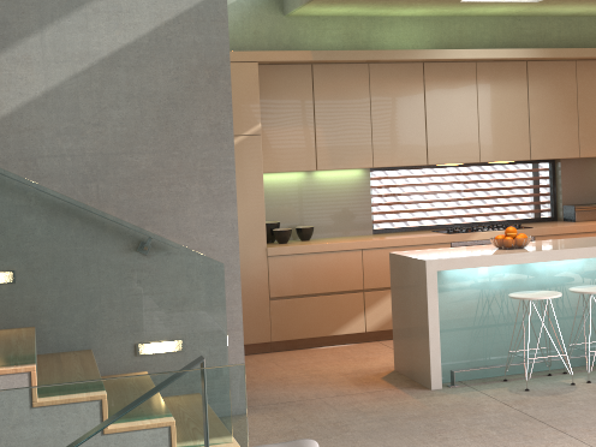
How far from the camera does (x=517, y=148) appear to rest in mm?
9870

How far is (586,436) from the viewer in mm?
5901

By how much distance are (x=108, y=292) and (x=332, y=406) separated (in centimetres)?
214

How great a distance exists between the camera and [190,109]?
6869mm

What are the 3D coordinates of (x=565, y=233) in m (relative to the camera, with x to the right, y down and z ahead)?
(2.50, 0.10, 9.76)

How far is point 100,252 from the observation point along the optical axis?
547 centimetres

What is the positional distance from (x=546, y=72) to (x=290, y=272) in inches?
123

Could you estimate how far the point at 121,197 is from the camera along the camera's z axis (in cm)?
680

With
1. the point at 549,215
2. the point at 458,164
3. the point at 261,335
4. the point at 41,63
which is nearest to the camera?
the point at 41,63

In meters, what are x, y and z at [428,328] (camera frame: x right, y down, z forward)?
(0.90, 0.73, 7.32)

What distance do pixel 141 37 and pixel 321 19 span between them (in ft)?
10.8

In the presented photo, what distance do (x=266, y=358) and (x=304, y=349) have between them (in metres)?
0.47

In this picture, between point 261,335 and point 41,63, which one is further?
point 261,335

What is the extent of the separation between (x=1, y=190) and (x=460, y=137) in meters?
5.31

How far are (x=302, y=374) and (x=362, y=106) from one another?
2.61 metres

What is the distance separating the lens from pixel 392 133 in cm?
957

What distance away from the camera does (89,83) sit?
6719 millimetres

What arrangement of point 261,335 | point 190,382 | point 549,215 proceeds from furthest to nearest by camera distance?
point 549,215
point 261,335
point 190,382

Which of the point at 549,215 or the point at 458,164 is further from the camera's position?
the point at 549,215

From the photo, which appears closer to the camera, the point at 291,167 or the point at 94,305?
the point at 94,305

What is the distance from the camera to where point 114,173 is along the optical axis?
22.2 feet

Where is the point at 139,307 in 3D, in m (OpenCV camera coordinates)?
(-0.79, 0.42, 5.53)

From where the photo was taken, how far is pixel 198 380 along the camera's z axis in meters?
3.46
